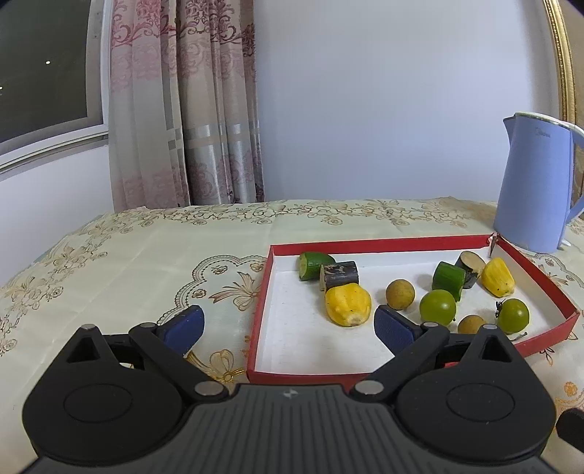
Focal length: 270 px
Input: Pixel (298,48) is how far from the camera? Use centimeters.
Output: 96.2cm
Input: Pixel (154,226) is how far from the camera? Use centimeters.
Output: 47.4cm
Input: Pixel (159,32) is how far from the camera? Use centimeters.
Output: 57.6cm
Input: Pixel (283,126) is how far from the camera? Use centimeters.
Output: 115.2cm
